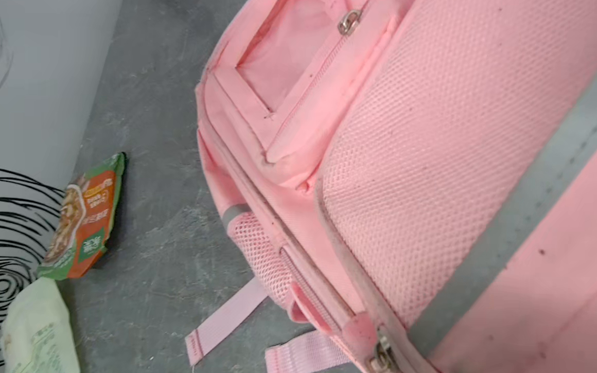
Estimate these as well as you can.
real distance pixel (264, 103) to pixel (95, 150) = 40.3 centimetres
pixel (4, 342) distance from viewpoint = 48.7 centimetres
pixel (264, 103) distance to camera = 23.2 centimetres
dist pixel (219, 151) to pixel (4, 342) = 44.8 centimetres
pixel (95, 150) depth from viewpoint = 54.4 centimetres
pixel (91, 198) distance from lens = 47.3 centimetres
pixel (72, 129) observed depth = 63.5 centimetres
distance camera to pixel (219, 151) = 24.1 centimetres
